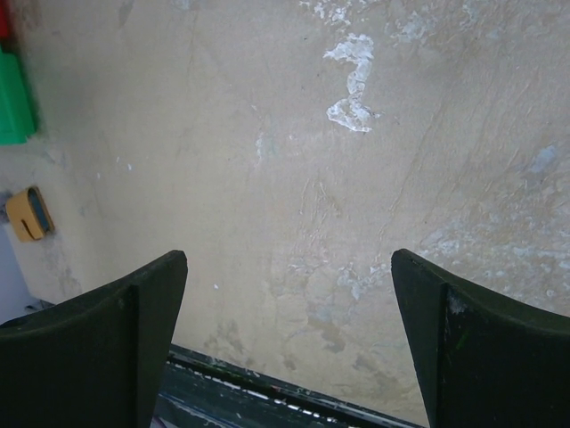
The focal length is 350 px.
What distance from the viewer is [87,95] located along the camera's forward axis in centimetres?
39.2

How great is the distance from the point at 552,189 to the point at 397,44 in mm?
117

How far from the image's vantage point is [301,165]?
0.27m

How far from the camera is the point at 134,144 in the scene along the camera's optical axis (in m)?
0.37

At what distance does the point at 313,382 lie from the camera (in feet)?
1.08

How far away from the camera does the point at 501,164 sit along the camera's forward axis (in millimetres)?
193

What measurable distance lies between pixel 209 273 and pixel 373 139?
8.77 inches

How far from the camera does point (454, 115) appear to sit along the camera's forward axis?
199mm

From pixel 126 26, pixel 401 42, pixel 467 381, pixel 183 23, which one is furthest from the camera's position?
pixel 126 26

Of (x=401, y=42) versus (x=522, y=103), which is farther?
(x=401, y=42)

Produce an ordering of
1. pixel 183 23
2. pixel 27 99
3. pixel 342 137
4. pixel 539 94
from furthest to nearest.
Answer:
pixel 27 99
pixel 183 23
pixel 342 137
pixel 539 94

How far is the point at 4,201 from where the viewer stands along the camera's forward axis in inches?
23.38

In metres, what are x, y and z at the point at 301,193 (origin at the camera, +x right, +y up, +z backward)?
(0.008, 0.020, -0.272)

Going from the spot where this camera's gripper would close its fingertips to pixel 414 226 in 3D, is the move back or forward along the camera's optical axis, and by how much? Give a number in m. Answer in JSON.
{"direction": "forward", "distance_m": 0.081}

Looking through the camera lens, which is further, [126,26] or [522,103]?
[126,26]

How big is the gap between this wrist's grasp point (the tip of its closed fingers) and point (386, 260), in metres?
0.12

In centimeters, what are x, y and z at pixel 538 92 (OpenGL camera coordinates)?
(12.5, 6.4, -17.5)

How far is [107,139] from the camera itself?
39.7cm

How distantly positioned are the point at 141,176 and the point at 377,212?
0.27 metres

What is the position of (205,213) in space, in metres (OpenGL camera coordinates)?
(-0.083, 0.005, -0.341)

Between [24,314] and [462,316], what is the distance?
911 millimetres

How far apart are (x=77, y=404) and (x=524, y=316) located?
3.92 inches

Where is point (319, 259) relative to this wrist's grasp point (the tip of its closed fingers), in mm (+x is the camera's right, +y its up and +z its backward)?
(24, -17, -132)

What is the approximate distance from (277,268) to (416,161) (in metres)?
0.15

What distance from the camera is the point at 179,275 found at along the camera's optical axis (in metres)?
0.14

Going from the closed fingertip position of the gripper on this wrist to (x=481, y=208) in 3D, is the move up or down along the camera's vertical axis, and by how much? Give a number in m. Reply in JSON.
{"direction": "up", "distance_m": 0.022}
